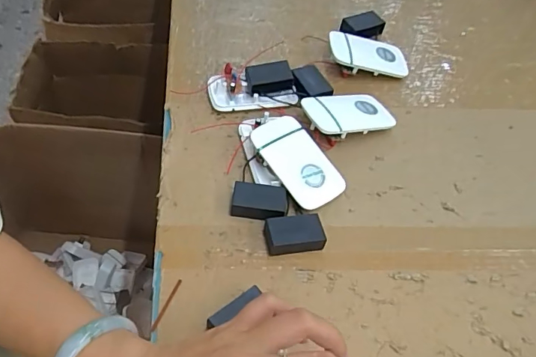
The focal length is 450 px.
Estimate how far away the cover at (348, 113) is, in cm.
47.4
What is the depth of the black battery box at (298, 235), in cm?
39.1
